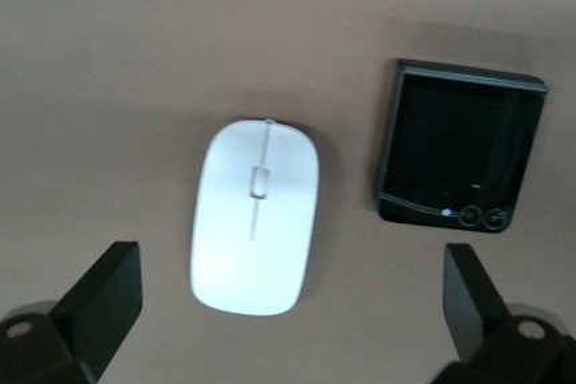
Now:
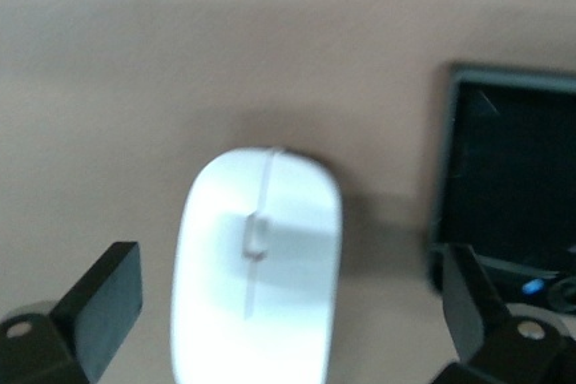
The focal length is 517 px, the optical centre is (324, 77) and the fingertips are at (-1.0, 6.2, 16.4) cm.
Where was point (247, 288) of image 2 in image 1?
[252, 219]
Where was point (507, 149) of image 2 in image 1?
[434, 121]
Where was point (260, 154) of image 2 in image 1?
[260, 124]
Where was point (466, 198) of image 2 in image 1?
[404, 155]
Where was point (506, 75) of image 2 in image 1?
[436, 70]
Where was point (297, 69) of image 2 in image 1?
[287, 62]
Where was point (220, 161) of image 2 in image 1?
[231, 128]
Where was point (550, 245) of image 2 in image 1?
[458, 185]
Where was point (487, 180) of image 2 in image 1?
[419, 142]
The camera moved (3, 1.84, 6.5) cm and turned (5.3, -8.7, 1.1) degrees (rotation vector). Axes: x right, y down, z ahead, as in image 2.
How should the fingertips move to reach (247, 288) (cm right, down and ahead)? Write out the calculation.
Match in image 1: (252, 219)
Lens distortion: small
Corrected for the turn = (252, 219) rotated by (-5.3, 8.7, -1.1) degrees = (333, 271)
Disparity in x = 333 - 247 = 86 px
Pixels from centre = 333 - 324 = 9 px
Depth = (focal length * move right - pixels from centre * move ahead) / disparity = (517 * 3 - 9 * 6.5) / 86 = (1551 - 58.5) / 86 = 1492.5 / 86 = 17.4 cm
Right of the camera = (x - centre x) * depth / focal length = (247 - 324) * 17.4 / 517 = -2.6 cm
Down from the camera = (y - centre y) * depth / focal length = (288 - 77) * 17.4 / 517 = 7.1 cm
Offset = (right, down, depth) - fingertips = (-2.6, 7.1, 17.4) - (-1.0, 6.2, 16.4) = (-1.6, 0.9, 1.0) cm
Between the fingers? maybe
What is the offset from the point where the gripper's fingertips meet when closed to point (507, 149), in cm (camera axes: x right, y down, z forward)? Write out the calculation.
Match in image 1: (434, 121)
Lens distortion: small
Corrected for the turn = (434, 121) rotated by (-5.3, 8.7, -1.1) degrees = (523, 170)
Disparity in y = 170 - 149 = 21 px
Pixels from centre = 170 - 77 = 93 px
Depth = (focal length * move down - pixels from centre * move ahead) / disparity = (517 * 1.84 - 93 * 6.5) / 21 = (951.28 - 604.5) / 21 = 346.78 / 21 = 16.5 cm
Right of the camera = (x - centre x) * depth / focal length = (507 - 324) * 16.5 / 517 = 5.8 cm
Down from the camera = (y - centre y) * depth / focal length = (149 - 77) * 16.5 / 517 = 2.3 cm
Offset = (right, down, depth) - fingertips = (5.8, 2.3, 16.5) - (-1.0, 6.2, 16.4) = (6.8, -3.9, 0.1) cm
Between the fingers? no
